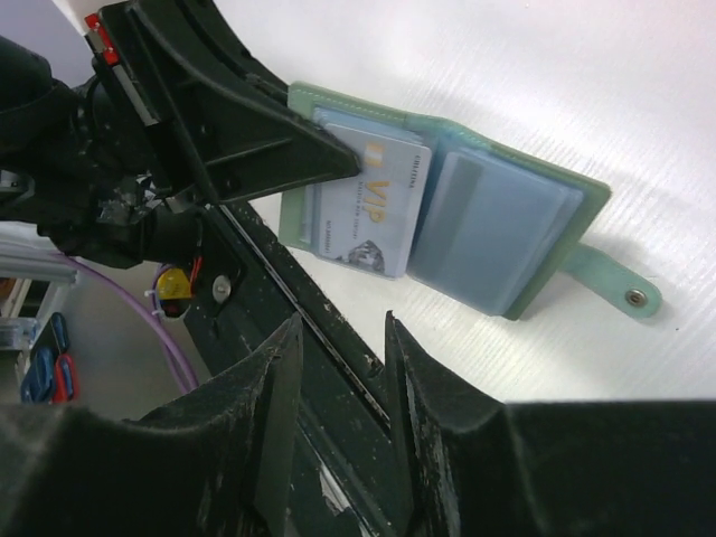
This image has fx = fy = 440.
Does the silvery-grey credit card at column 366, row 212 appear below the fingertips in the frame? No.
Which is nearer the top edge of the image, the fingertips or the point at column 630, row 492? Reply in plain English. The fingertips are closer to the top edge than the point at column 630, row 492.
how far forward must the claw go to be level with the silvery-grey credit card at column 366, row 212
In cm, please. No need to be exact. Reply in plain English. Projected onto the approach axis, the distance from the fingertips to the silvery-grey credit card at column 366, row 212 comes to 10 cm.
